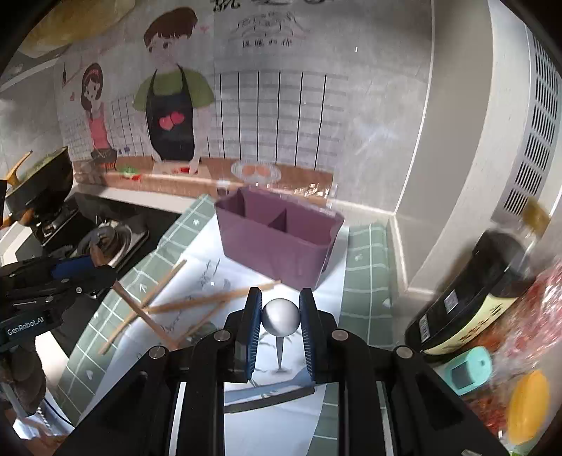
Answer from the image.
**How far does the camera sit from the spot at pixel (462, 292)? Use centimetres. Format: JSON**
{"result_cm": 16.6}

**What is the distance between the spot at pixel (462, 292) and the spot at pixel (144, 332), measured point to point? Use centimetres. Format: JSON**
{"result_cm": 42.2}

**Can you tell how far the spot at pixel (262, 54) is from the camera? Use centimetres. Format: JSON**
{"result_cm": 28.4}

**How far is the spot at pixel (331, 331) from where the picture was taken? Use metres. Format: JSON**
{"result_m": 0.084}

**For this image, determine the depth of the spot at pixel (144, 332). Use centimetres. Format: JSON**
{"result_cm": 25.9}

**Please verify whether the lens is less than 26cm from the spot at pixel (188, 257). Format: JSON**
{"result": false}

